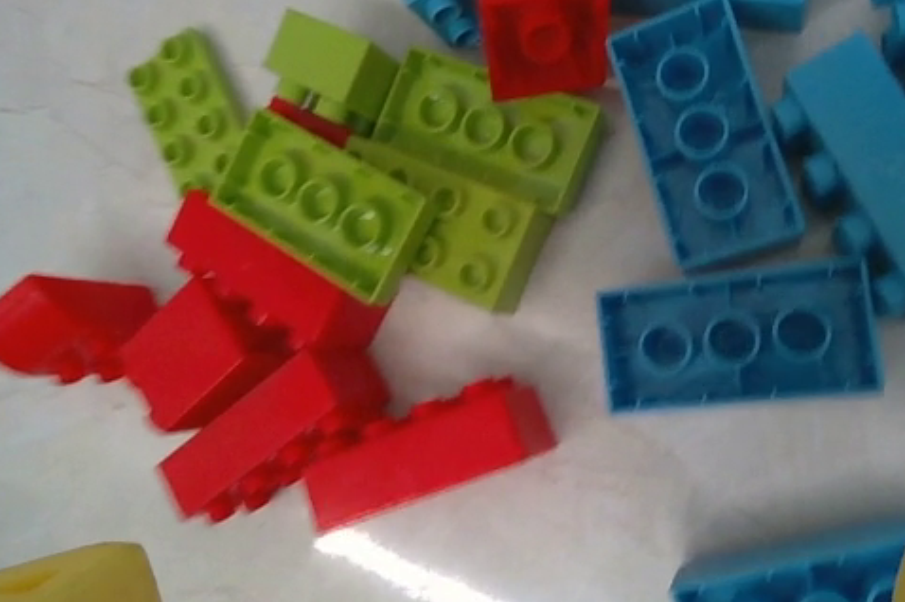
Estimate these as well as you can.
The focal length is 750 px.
1. If the blue brick seen at (716, 167) tows the lime brick seen at (531, 148) behind it, which way is the pair heading in the image, right or left?
Options: left | right
right
2. If this image were mirrored top-to-bottom, would the blue brick seen at (716, 167) then be to the left or right of the lime green lego seen at (182, 88)?
Options: left | right
right
3. If the lime green lego seen at (182, 88) were turned to face toward the lime brick seen at (531, 148), which way would it face in the image, right or left?
Options: left | right
right
